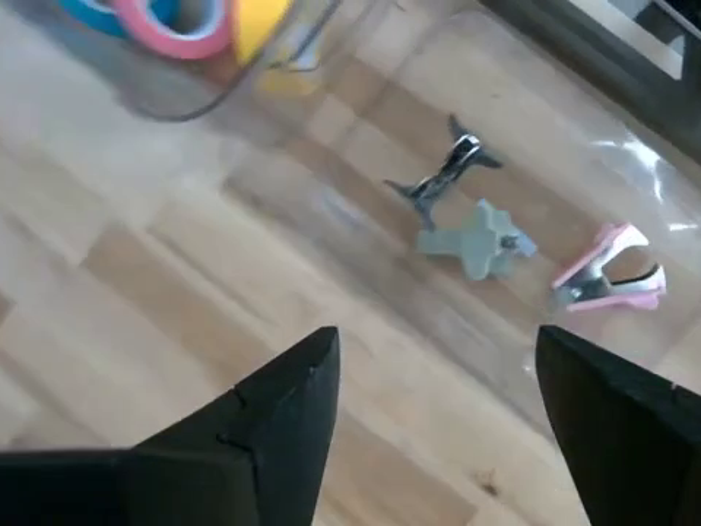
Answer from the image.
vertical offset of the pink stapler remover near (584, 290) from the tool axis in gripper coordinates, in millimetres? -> Down 54 mm
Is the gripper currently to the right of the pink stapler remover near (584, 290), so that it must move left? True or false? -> False
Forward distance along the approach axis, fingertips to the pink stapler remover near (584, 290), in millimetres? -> 157 mm
